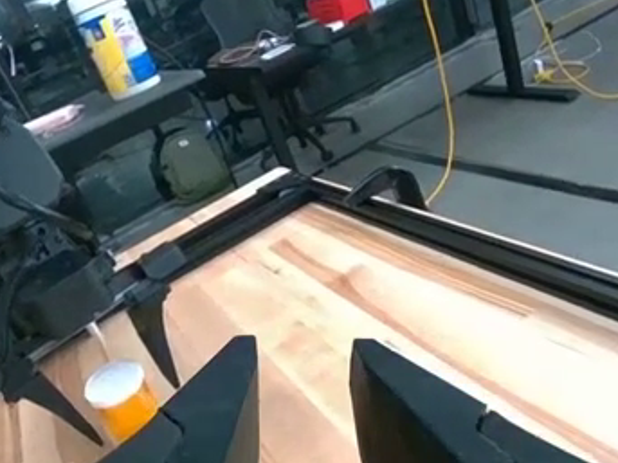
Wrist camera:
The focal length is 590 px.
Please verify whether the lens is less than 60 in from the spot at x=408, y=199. Yes
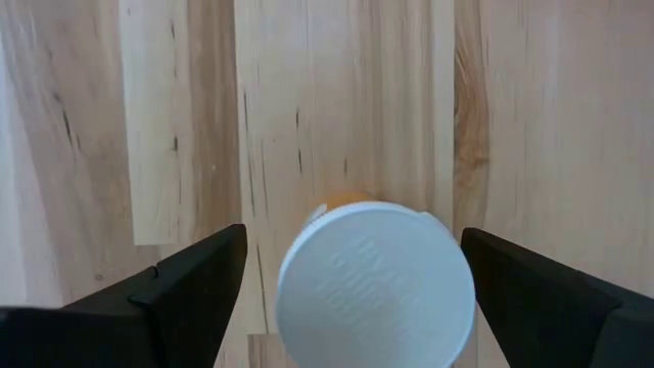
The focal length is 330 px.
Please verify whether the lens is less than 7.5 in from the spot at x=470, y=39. Yes
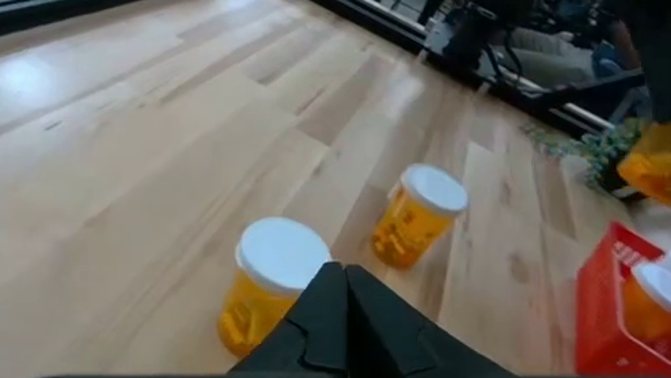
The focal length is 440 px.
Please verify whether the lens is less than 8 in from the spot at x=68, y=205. No
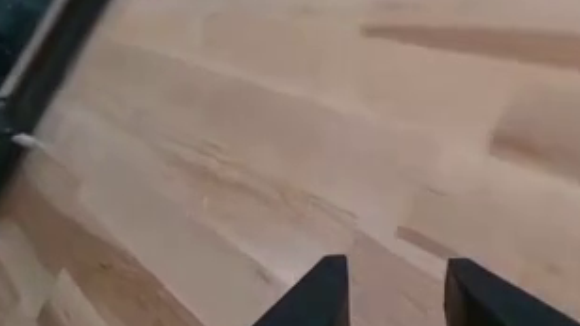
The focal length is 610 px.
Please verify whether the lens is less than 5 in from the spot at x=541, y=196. No
